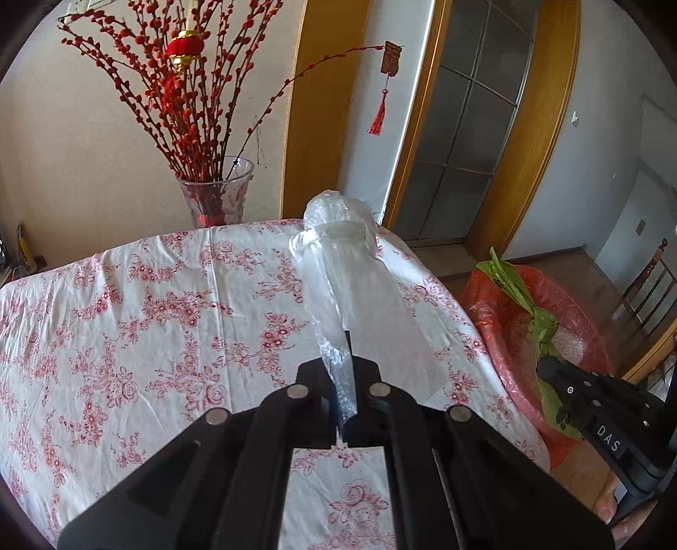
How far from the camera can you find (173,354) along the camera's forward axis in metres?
0.177

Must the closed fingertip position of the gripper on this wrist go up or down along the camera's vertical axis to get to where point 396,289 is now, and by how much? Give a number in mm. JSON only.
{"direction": "up", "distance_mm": 27}

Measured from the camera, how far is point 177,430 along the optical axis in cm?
13.5

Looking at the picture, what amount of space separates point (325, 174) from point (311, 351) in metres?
0.616

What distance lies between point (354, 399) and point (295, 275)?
7.78 inches

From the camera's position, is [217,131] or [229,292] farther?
[217,131]

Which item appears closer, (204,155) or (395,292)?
(395,292)

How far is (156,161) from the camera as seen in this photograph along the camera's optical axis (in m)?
0.509

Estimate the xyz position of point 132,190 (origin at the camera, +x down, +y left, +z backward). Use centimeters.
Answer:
(-23.7, 56.4, -52.6)

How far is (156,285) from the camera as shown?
0.715ft

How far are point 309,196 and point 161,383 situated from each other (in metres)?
0.674

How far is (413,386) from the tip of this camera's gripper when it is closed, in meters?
0.055

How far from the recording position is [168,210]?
61.9cm

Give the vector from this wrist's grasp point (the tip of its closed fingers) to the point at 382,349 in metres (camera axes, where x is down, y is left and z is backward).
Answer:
(0.005, -0.025, -0.005)

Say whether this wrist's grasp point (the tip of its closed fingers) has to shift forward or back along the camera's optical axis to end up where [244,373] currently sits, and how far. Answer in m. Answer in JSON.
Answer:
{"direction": "forward", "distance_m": 0.052}

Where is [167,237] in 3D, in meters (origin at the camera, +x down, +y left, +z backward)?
(-0.044, 0.193, -0.251)

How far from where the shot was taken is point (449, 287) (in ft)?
4.424

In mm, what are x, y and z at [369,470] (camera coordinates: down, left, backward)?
(134, -23, -142)

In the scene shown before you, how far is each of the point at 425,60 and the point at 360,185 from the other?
464 millimetres

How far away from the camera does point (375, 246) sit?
15.4cm

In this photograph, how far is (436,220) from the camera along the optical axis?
1473 mm

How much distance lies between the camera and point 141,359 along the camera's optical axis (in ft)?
0.541

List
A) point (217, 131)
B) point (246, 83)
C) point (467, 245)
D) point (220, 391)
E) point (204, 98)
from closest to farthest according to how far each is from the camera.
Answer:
point (220, 391), point (204, 98), point (217, 131), point (246, 83), point (467, 245)

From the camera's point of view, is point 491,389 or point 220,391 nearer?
point 220,391

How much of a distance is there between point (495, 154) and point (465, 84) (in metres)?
0.532

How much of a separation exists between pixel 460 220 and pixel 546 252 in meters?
1.181

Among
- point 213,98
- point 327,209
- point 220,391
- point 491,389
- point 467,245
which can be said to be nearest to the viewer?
point 327,209
